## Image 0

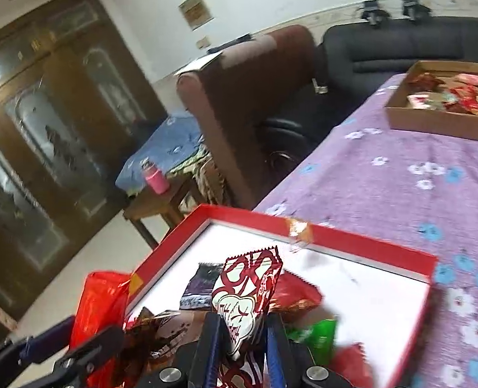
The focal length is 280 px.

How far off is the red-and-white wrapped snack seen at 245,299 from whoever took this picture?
11 cm.
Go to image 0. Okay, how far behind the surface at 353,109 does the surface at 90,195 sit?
135 cm.
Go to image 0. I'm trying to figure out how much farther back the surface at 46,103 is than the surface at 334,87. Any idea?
87 cm.
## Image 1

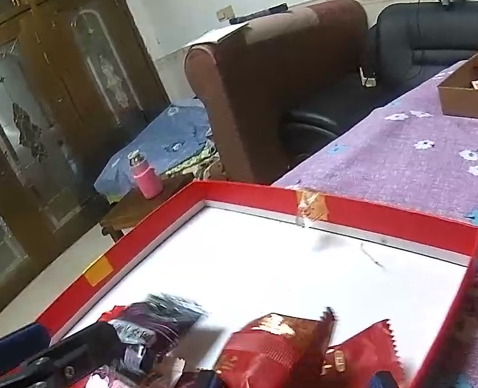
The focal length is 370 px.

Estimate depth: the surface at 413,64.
138 cm.
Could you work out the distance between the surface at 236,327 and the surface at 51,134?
301 cm.
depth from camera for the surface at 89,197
298 cm.
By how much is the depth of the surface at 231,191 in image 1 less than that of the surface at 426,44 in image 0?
67 cm.
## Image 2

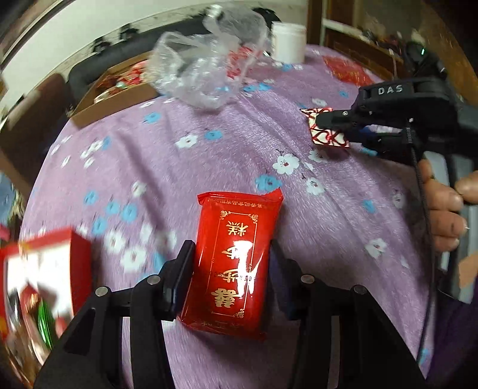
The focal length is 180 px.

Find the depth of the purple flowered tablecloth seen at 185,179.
18 cm.
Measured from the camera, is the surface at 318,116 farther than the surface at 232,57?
No.
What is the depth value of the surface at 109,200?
17 cm.
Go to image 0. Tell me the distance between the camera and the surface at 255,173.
147 cm.
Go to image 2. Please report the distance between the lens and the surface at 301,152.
19 cm.
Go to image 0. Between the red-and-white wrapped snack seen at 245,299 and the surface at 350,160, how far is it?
29 cm.
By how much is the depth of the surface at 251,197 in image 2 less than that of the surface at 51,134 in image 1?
259 cm.
